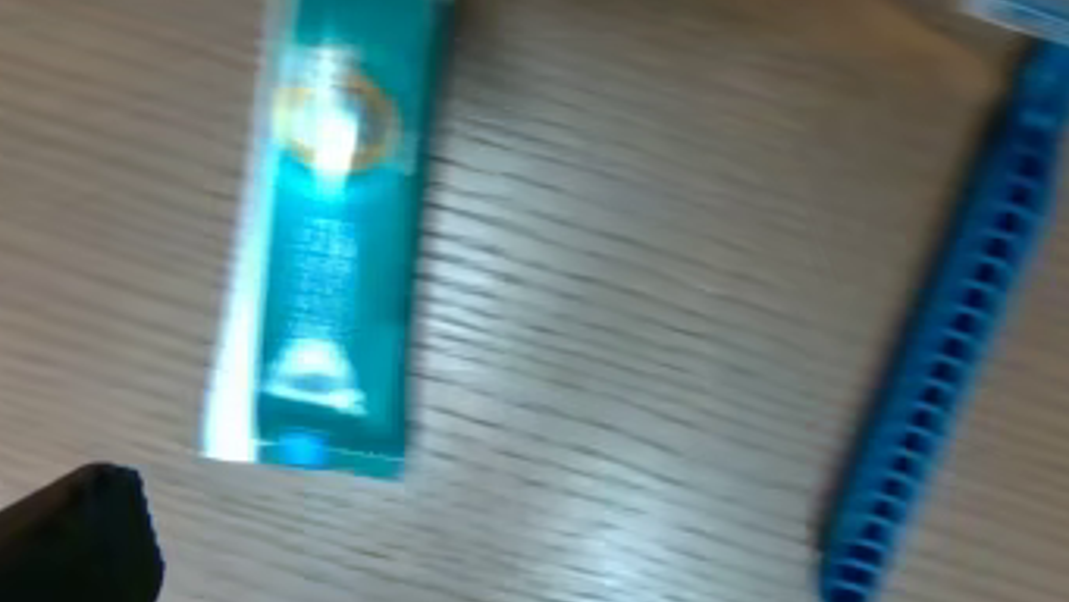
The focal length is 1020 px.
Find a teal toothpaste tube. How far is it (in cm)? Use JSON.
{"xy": [308, 374], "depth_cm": 16.1}
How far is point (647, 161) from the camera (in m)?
0.16
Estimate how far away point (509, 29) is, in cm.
15.7
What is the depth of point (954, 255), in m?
0.16
